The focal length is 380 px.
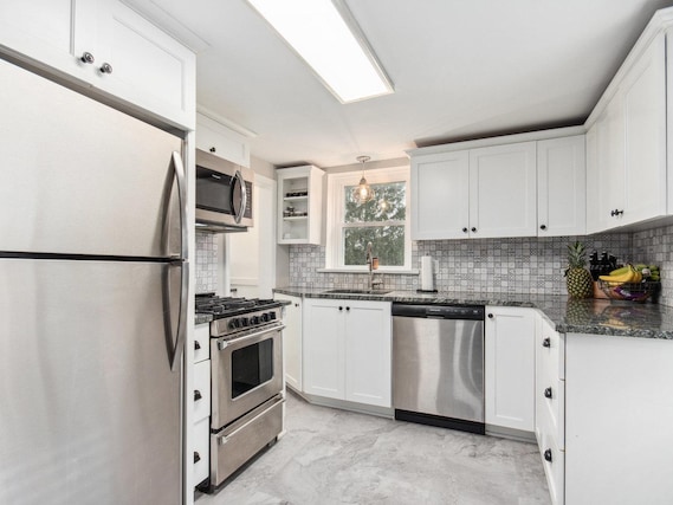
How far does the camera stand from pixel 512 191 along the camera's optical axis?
9.99 feet

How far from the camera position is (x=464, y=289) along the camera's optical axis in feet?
11.4

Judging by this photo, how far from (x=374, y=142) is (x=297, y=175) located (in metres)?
0.98

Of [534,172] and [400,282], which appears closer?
[534,172]

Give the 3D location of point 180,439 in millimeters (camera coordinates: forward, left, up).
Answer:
(1623, 677, -809)

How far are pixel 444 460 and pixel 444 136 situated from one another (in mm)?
2401

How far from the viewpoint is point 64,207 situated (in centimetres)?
116

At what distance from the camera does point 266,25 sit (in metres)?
1.69

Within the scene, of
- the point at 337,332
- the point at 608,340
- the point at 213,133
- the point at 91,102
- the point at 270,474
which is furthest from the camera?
the point at 337,332

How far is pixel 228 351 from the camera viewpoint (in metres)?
2.08

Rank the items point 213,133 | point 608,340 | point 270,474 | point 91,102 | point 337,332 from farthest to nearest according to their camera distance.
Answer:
point 337,332
point 213,133
point 270,474
point 608,340
point 91,102

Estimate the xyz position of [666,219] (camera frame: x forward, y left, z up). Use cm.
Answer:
(187, -156, 16)

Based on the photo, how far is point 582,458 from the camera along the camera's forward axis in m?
1.62

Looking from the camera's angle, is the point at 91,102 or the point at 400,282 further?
the point at 400,282

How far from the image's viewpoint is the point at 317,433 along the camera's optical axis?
2752 mm

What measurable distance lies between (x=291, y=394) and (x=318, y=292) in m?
1.06

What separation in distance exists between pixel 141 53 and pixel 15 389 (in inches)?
50.9

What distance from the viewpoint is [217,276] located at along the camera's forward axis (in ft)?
9.94

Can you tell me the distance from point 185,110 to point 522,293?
287 centimetres

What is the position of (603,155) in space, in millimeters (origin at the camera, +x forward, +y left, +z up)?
(2410, -1637, 595)

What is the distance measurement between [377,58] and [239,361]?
5.95 feet

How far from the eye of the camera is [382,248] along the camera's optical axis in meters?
3.94

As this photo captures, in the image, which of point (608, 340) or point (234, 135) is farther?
point (234, 135)
